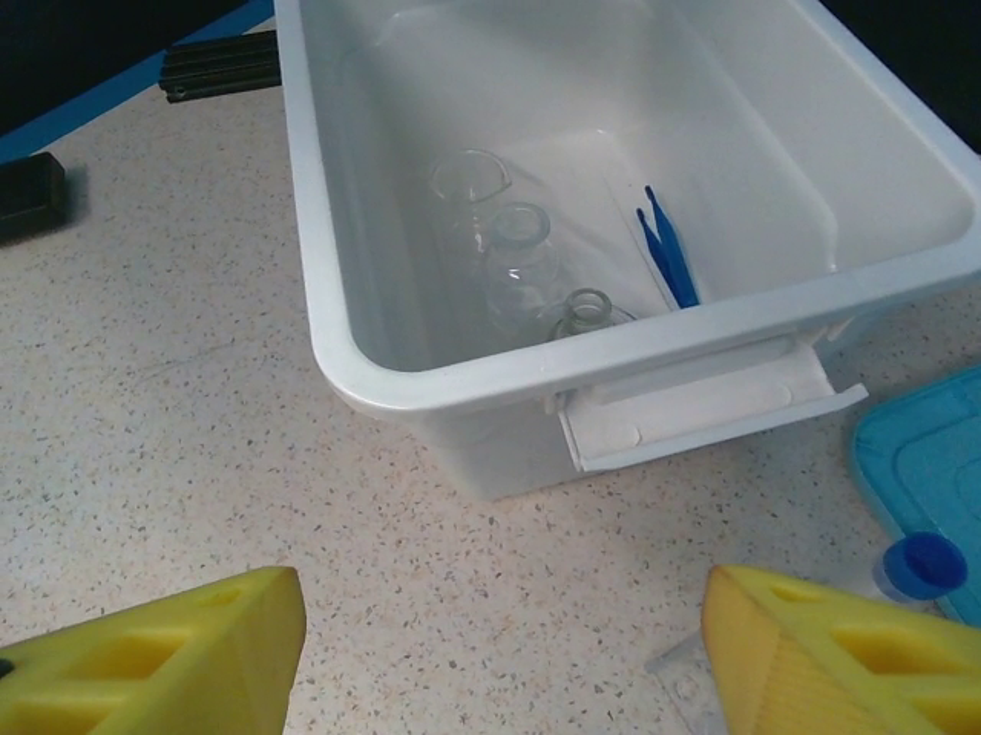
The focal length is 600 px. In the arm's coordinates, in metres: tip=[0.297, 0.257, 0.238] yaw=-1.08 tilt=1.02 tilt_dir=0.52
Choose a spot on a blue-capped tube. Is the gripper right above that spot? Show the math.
Blue-capped tube: pixel (925, 567)
Going straight down, the gripper lands at: (524, 699)
Gap right in the image ~ 0.104 m
Gap up in the image ~ 0.017 m
Image right, in the arm's axes = (cos(yaw), sin(yaw)) = (cos(-1.08), sin(-1.08)) = (0.471, -0.882)
Image up, in the arm's axes = (-sin(yaw), cos(yaw)) = (0.882, 0.471)
Move = gap right * image right + gap up * image up = 0.104 * (0.471, -0.882) + 0.017 * (0.882, 0.471) = (0.064, -0.084) m
New position = tip + move = (0.297, 0.257) + (0.064, -0.084) = (0.361, 0.173) m
Distance to move = sqrt(0.064**2 + (-0.084)**2) = 0.106 m
Lined up (within 0.02 m)? 0.106 >= 0.02, so no
